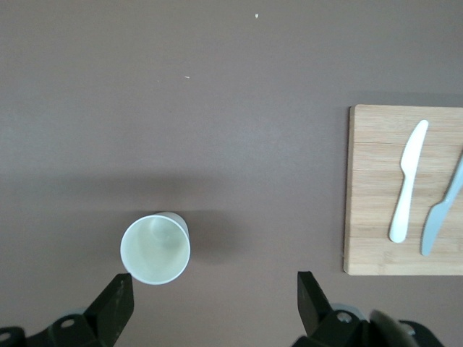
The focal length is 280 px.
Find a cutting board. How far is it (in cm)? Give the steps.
Position in the image: (380, 129)
Edge pixels: (403, 106), (403, 274)
Span in the image = 274 - 106 = 168 px
Actual span ≈ 23.5 cm
Distance from the camera = focal length * actual span / span in the image = 280 * 23.5 / 168 = 39.2 cm
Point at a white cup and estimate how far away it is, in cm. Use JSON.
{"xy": [155, 243], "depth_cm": 37.5}
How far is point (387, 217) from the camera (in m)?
0.386
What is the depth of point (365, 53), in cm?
38.8
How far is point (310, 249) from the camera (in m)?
0.396
